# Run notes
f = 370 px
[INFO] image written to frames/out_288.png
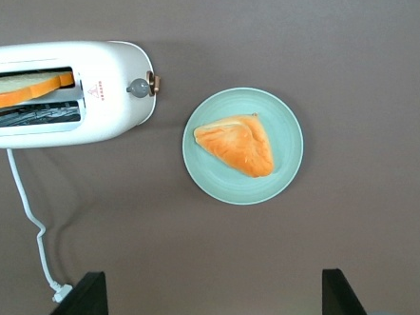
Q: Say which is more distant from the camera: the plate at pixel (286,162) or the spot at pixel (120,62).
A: plate at pixel (286,162)
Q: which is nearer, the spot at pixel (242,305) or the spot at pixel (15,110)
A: spot at pixel (15,110)
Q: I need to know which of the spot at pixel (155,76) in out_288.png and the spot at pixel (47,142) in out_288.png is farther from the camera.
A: spot at pixel (155,76) in out_288.png
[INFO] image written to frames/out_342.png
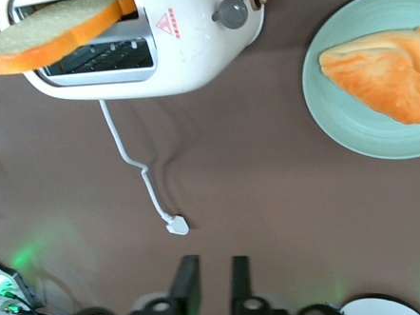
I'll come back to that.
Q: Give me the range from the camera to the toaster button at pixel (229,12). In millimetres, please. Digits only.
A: 277
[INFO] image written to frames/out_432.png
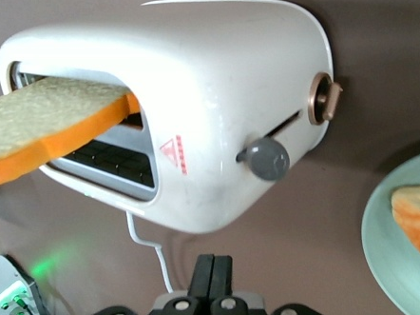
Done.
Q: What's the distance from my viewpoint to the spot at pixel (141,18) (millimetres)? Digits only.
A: 236
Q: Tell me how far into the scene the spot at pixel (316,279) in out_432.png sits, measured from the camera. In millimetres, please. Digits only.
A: 403
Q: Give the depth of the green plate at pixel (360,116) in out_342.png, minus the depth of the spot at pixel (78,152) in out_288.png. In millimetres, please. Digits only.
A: -224
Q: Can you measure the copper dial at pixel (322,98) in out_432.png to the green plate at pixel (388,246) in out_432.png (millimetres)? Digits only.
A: 157
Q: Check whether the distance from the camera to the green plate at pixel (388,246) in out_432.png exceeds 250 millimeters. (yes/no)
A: yes
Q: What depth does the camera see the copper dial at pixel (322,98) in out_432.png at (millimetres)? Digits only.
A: 262
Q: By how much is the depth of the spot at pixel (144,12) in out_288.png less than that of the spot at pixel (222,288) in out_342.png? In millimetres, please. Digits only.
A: 164
